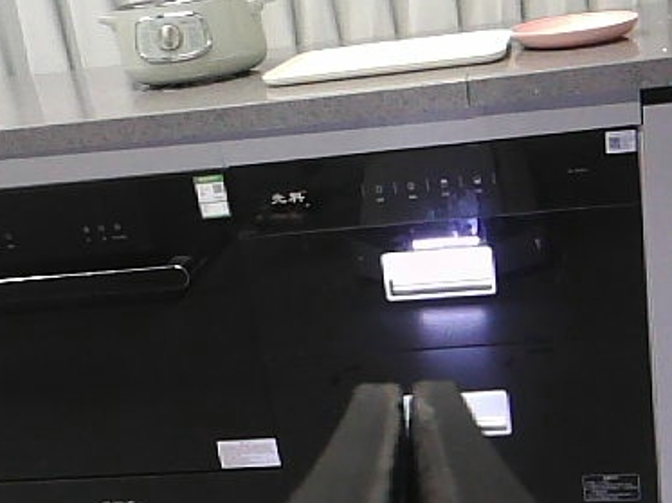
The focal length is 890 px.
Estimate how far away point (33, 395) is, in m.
1.468
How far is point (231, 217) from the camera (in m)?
1.324
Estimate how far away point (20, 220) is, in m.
1.367
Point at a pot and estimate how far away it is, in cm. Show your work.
Position in the image: (190, 36)
Edges: (119, 49), (261, 25)
Size in the image = sqrt((261 - 119)^2 + (49 - 25)^2) = 144 px
Real size ≈ 23.5 cm
Distance = focal length * real size / size in the image = 890 * 23.5 / 144 = 145.2 cm
